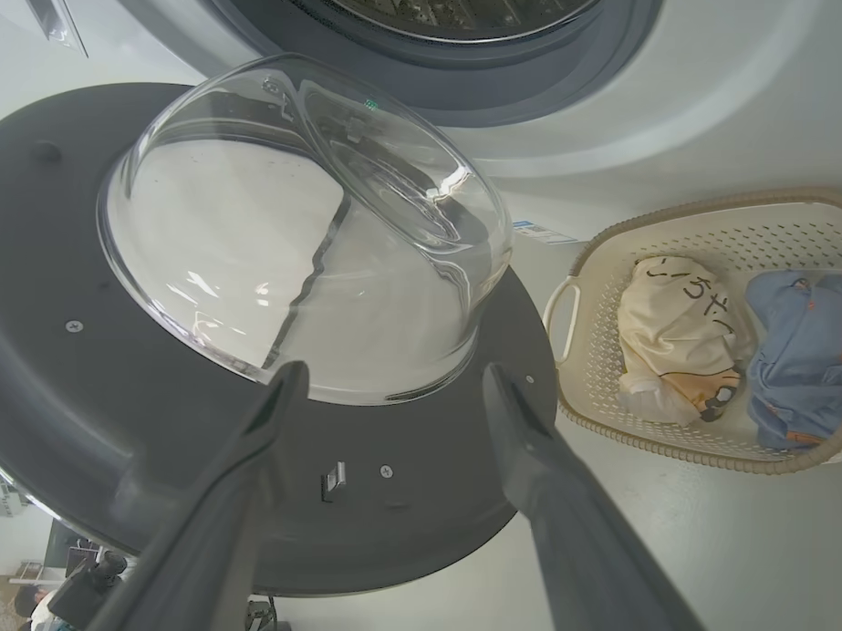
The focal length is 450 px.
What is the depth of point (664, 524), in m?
0.51
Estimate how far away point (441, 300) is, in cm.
28.5
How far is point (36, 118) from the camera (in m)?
0.28
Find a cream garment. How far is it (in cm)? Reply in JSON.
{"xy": [677, 321], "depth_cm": 46.6}
